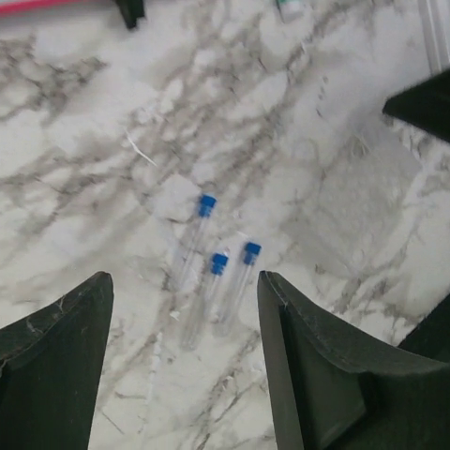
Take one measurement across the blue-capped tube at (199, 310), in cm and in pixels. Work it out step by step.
Actual size ≈ 8.5 cm
Endpoints: (186, 348), (220, 253)
Apparent size = √((220 - 186)² + (348 - 253)²) = 101 px
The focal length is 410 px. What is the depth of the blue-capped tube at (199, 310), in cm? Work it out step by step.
Distance = focal length · actual size / apparent size = 410 · 8.5 / 101 = 34.5 cm
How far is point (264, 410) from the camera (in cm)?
36.9
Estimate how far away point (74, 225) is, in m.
0.31
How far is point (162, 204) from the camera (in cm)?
33.6
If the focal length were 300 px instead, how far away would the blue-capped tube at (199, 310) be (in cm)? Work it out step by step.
Distance = focal length · actual size / apparent size = 300 · 8.5 / 101 = 25.2 cm
